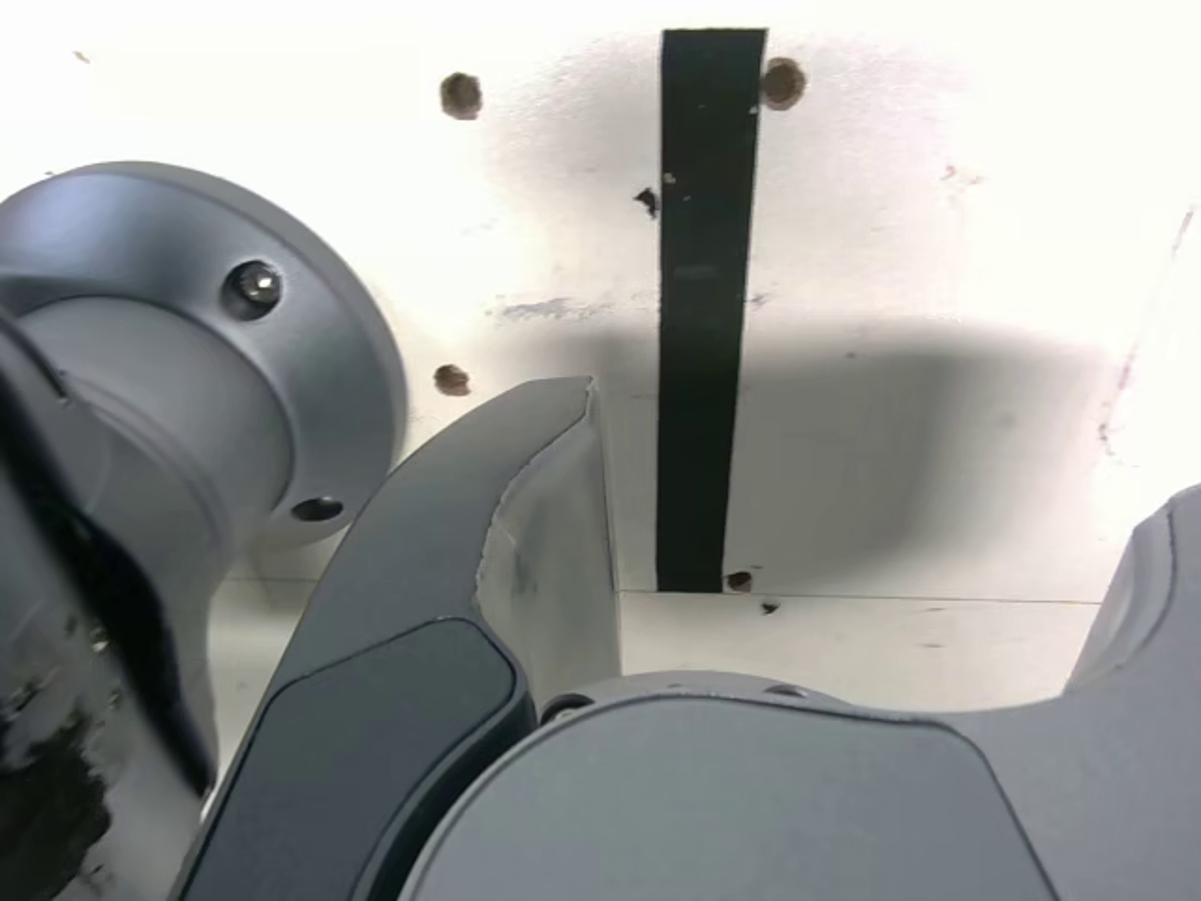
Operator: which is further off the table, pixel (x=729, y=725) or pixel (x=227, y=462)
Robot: Pixel (x=729, y=725)
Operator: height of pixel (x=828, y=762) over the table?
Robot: Approx. 0.130 m
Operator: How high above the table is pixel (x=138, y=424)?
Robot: Approx. 0.051 m
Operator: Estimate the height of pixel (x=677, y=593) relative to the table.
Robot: Approx. 0.000 m
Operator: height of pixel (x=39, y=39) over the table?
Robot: Approx. 0.000 m
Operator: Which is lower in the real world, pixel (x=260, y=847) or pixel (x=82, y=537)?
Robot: Pixel (x=82, y=537)
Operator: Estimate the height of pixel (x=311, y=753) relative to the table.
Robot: Approx. 0.126 m
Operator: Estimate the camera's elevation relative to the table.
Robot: Approx. 0.163 m
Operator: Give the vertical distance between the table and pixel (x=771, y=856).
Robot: Approx. 0.137 m
